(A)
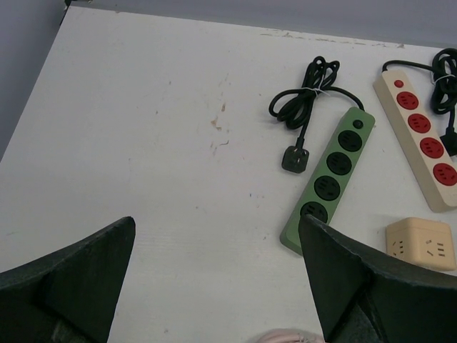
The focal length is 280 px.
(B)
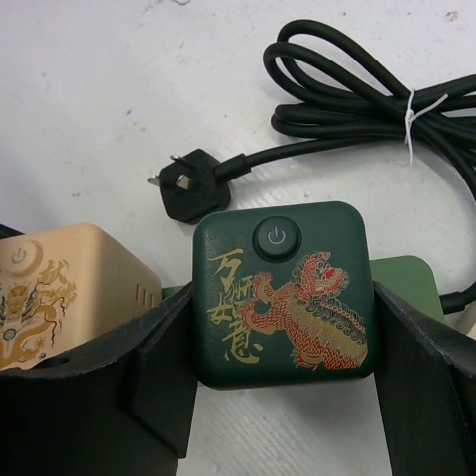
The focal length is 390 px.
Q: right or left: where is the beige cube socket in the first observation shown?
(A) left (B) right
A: (B)
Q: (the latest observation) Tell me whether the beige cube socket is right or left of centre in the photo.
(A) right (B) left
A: (B)
